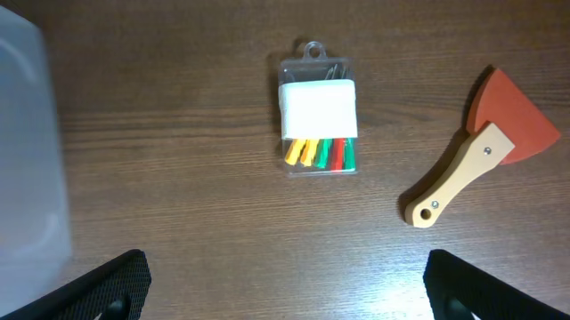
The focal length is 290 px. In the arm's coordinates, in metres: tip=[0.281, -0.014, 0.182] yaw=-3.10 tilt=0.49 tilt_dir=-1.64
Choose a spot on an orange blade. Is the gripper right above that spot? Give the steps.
Orange blade: pixel (501, 107)
Spot straight below the gripper: (271, 206)
Gap right in the image ≈ 0.233 m
Gap up in the image ≈ 0.101 m
Image right, in the arm's axes = (cos(yaw), sin(yaw)) = (cos(-3.10), sin(-3.10)) = (-0.999, -0.042)
Image up, in the arm's axes = (-sin(yaw), cos(yaw)) = (0.042, -0.999)
Move = gap right * image right + gap up * image up = 0.233 * (-0.999, -0.042) + 0.101 * (0.042, -0.999) = (-0.229, -0.111) m
Target = tip + move = (0.281, -0.014) + (-0.229, -0.111) = (0.052, -0.125) m
Distance to move = sqrt((-0.229)^2 + (-0.111)^2) = 0.254 m
Lined up (within 0.02 m)? 0.254 >= 0.02, so no
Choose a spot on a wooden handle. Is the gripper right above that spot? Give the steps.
Wooden handle: pixel (487, 146)
Spot straight below the gripper: (271, 206)
Gap right in the image ≈ 0.212 m
Gap up in the image ≈ 0.061 m
Image right, in the arm's axes = (cos(yaw), sin(yaw)) = (cos(-3.10), sin(-3.10)) = (-0.999, -0.042)
Image up, in the arm's axes = (-sin(yaw), cos(yaw)) = (0.042, -0.999)
Move = gap right * image right + gap up * image up = 0.212 * (-0.999, -0.042) + 0.061 * (0.042, -0.999) = (-0.209, -0.070) m
Target = tip + move = (0.281, -0.014) + (-0.209, -0.070) = (0.072, -0.084) m
Distance to move = sqrt((-0.209)^2 + (-0.070)^2) = 0.220 m
Lined up (within 0.02 m)? 0.220 >= 0.02, so no
